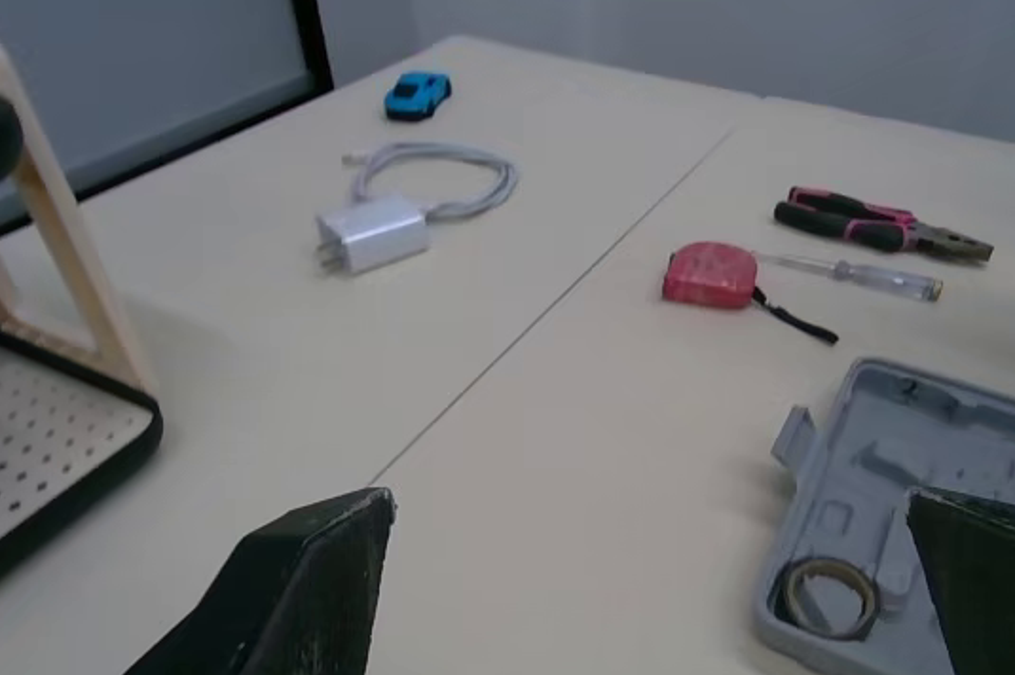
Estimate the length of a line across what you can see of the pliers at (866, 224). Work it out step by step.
Actual span: about 15.1 cm
Endpoints: (782, 203), (990, 255)
Span in pixels = sqrt((990 - 782)^2 + (255 - 203)^2) = 214 px
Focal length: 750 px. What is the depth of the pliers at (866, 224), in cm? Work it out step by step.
Distance from the camera = focal length * actual span / span in pixels = 750 * 15.1 / 214 = 52.9 cm
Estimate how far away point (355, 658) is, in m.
0.086
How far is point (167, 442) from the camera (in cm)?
38.1
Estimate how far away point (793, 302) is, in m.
0.493
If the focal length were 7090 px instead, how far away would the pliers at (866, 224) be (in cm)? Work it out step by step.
Distance from the camera = focal length * actual span / span in pixels = 7090 * 15.1 / 214 = 500.3 cm
